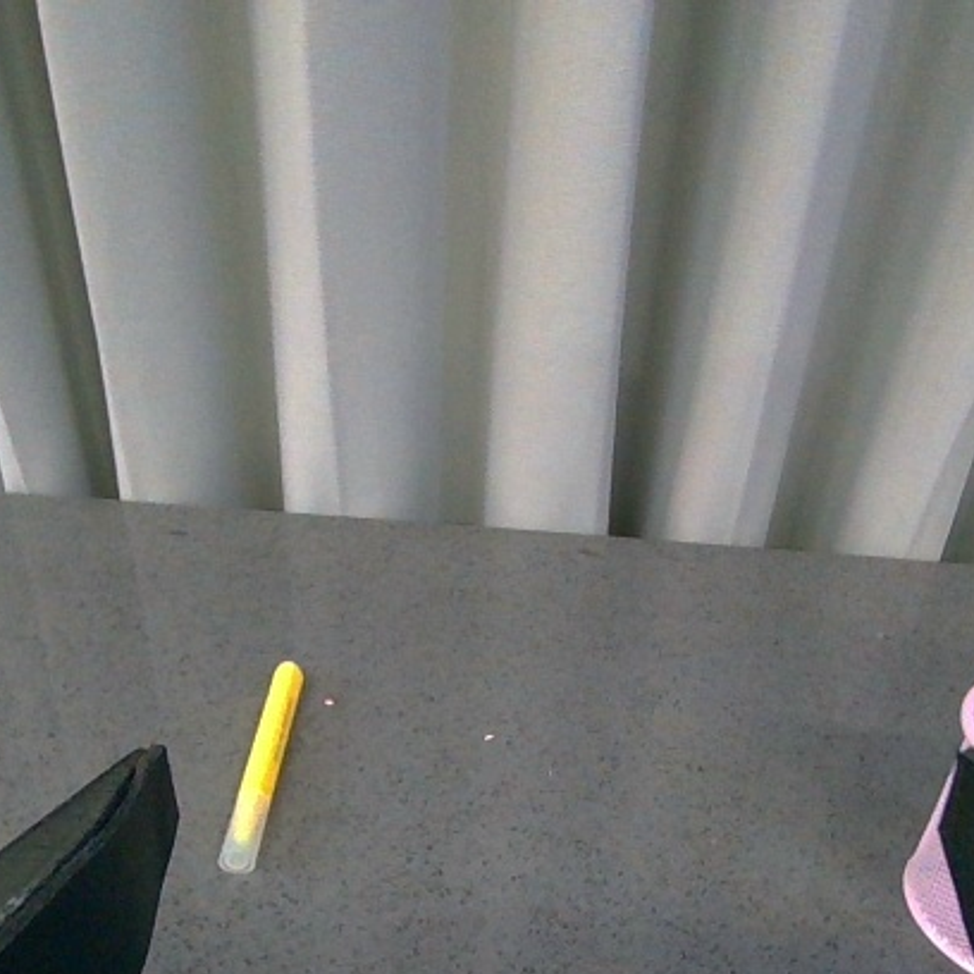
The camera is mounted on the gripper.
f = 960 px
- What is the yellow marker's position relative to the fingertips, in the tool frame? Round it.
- Left: 10 cm / down: 23 cm / forward: 23 cm.
